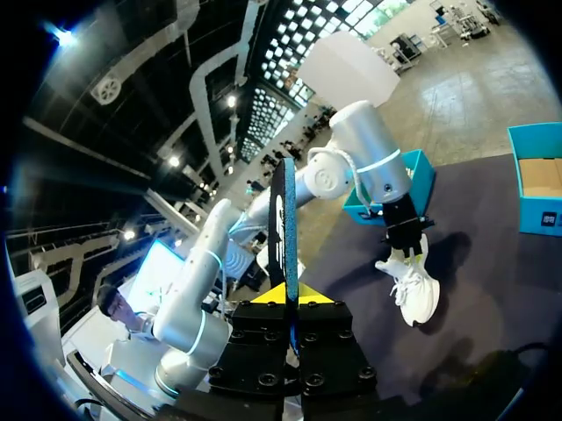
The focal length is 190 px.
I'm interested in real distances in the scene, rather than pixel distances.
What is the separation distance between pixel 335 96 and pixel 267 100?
3155mm

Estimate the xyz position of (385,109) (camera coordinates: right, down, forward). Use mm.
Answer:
(2483, -2891, 3952)

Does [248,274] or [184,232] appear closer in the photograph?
[248,274]

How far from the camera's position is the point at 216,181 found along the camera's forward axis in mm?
7228

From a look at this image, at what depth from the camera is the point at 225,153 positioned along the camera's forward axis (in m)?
7.18

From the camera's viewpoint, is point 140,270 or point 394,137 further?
point 394,137

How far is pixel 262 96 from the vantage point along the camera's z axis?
6.62 meters

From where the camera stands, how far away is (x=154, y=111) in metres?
3.55

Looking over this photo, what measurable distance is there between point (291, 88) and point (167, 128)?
15.880 feet

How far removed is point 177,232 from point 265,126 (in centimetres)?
569.6

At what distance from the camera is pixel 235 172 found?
7426mm

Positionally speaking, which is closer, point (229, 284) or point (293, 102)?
point (229, 284)

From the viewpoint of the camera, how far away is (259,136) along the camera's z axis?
7.38 metres

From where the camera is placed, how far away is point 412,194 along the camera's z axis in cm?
55.6

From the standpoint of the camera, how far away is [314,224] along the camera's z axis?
3.34 metres

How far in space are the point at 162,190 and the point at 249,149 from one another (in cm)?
410.1

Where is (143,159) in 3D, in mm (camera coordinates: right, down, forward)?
(-4833, -1831, 4305)

